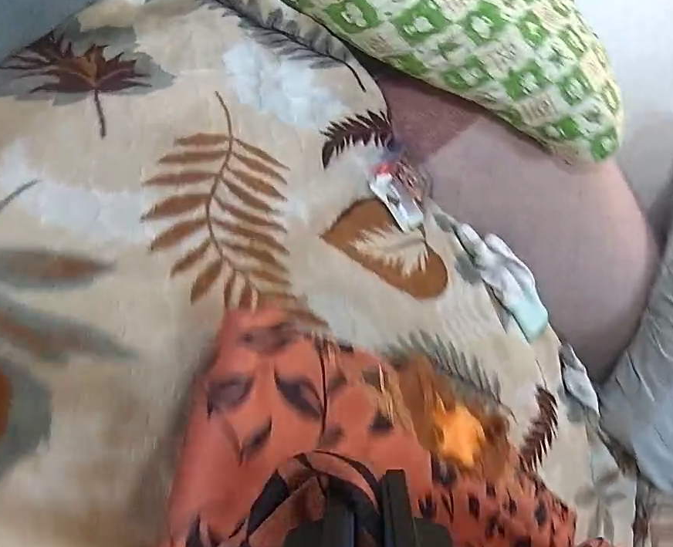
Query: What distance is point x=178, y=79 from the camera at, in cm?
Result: I'd estimate 31.9 cm.
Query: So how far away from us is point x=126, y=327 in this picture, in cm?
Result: The depth is 21.6 cm.
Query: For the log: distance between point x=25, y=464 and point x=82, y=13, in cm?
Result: It's about 29.0 cm.
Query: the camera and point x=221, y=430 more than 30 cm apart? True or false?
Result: False
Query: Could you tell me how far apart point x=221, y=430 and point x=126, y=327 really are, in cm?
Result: My estimate is 7.6 cm.
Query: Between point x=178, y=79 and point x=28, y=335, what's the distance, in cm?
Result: Looks like 22.1 cm.
